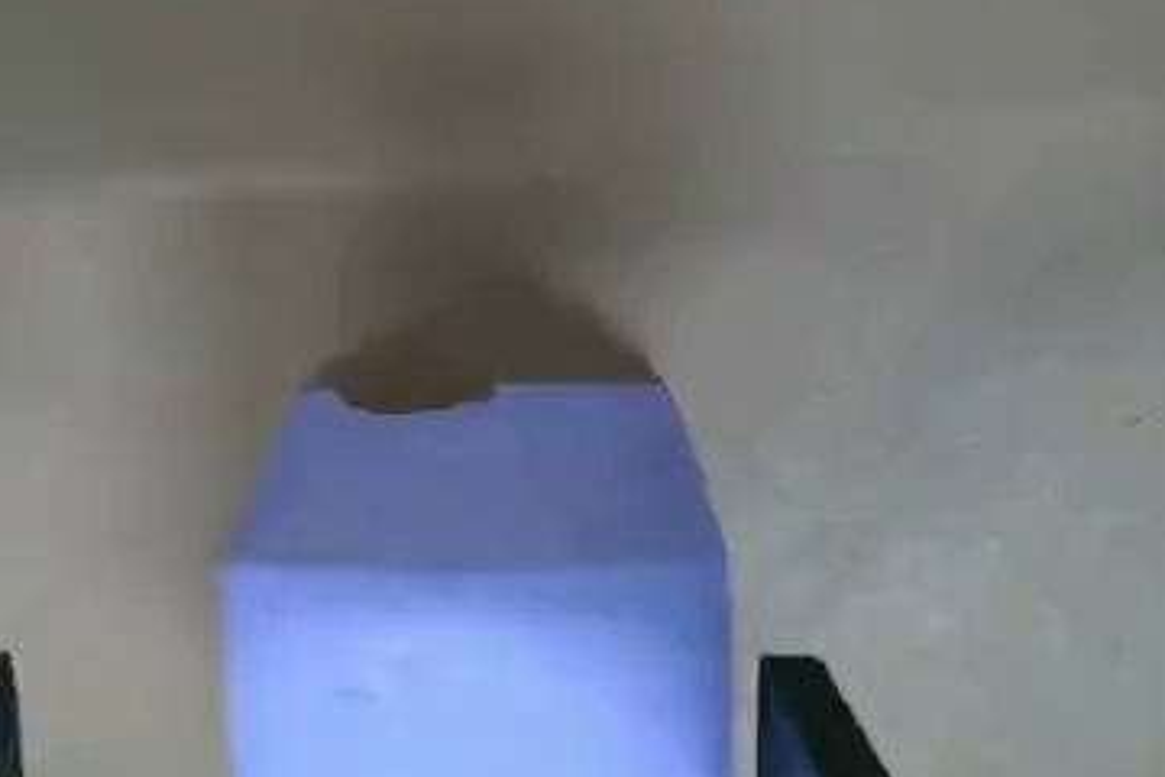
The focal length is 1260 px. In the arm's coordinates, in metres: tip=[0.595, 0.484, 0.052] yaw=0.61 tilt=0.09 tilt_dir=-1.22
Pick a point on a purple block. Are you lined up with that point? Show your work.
Purple block: pixel (470, 678)
Where the gripper would land: (398, 664)
Gap right in the image: about 0.010 m
Gap up in the image: about 0.009 m
Image right, in the arm's axes = (cos(yaw), sin(yaw)) = (cos(0.61), sin(0.61)) = (0.820, 0.573)
Image up, in the arm's axes = (-sin(yaw), cos(yaw)) = (-0.573, 0.820)
Move = gap right * image right + gap up * image up = 0.010 * (0.820, 0.573) + 0.009 * (-0.573, 0.820) = (0.003, 0.013) m
Target = tip + move = (0.595, 0.484) + (0.003, 0.013) = (0.598, 0.497) m
Distance to move = sqrt(0.003^2 + 0.013^2) = 0.013 m
Lined up (within 0.02 m)? 0.013 < 0.02, so yes
